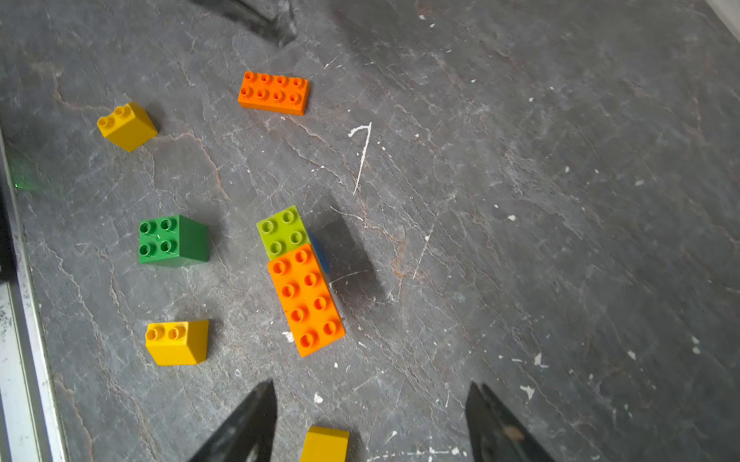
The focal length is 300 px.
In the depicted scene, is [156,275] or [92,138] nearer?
[156,275]

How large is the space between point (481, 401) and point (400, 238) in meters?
0.184

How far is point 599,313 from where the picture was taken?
24.7cm

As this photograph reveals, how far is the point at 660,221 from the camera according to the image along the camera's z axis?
0.260 meters

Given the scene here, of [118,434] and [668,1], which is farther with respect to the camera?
[668,1]

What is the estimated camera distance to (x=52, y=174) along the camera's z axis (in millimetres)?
284

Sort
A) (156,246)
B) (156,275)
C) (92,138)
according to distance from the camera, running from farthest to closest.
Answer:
(92,138) > (156,275) > (156,246)

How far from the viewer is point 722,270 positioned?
0.823ft

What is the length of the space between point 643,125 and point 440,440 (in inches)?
12.77

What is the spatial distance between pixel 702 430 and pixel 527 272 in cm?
17.0

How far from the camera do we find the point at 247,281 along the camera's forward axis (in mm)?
261

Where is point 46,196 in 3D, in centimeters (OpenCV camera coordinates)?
(-29.9, -3.0, 28.0)

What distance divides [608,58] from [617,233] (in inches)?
6.57

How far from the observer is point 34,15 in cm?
31.9

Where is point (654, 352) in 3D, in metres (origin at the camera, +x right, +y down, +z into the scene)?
(0.234, 0.093, 0.240)

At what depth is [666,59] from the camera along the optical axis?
0.289 meters

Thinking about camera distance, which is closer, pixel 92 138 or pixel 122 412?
pixel 122 412

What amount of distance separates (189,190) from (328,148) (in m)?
0.133

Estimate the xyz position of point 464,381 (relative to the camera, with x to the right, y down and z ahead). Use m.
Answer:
(0.077, 0.114, 0.241)

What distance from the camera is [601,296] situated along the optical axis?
0.249 m

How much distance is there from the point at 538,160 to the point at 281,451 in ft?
1.048

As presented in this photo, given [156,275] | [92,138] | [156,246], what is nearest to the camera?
[156,246]

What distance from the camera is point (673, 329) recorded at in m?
0.243
